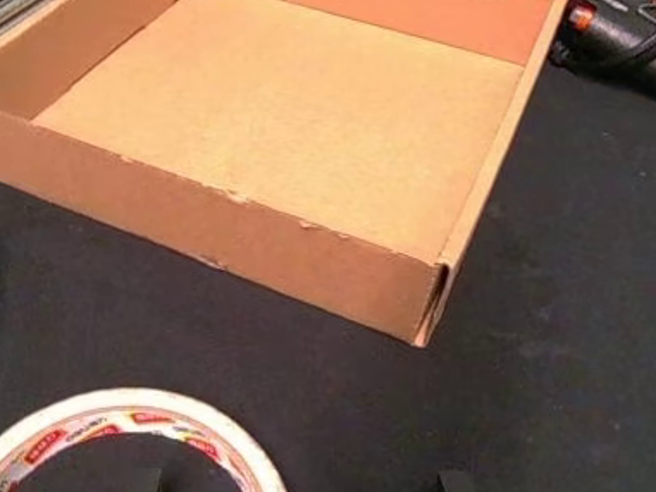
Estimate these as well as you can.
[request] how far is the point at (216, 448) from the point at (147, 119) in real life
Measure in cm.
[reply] 16.7 cm.
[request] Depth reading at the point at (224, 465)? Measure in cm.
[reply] 18.9 cm.
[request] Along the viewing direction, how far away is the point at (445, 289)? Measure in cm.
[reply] 20.8 cm.
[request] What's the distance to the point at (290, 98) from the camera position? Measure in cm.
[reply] 31.9 cm.
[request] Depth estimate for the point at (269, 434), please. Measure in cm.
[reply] 19.8 cm.
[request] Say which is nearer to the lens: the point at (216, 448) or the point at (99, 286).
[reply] The point at (216, 448).
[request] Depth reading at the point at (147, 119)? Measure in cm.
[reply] 30.0 cm.
